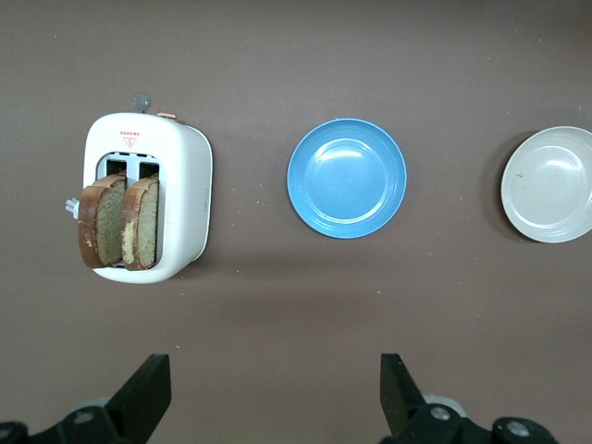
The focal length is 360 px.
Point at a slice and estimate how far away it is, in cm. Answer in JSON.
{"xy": [99, 210], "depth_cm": 39.5}
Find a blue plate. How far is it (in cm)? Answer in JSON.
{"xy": [346, 170], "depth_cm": 60.9}
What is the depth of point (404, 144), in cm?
61.3
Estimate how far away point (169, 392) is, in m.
0.152
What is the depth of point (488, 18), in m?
0.586
